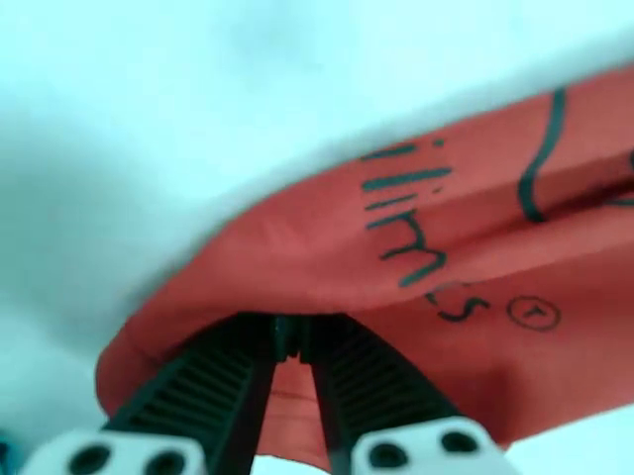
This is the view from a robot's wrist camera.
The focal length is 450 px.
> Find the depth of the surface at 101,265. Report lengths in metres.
0.107
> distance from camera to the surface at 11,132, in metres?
0.086
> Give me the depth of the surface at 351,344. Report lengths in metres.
0.107
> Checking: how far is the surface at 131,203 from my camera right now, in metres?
0.101
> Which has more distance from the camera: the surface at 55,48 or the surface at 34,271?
surface at 34,271
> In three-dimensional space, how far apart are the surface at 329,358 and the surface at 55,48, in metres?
0.082
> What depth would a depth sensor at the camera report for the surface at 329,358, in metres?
0.102
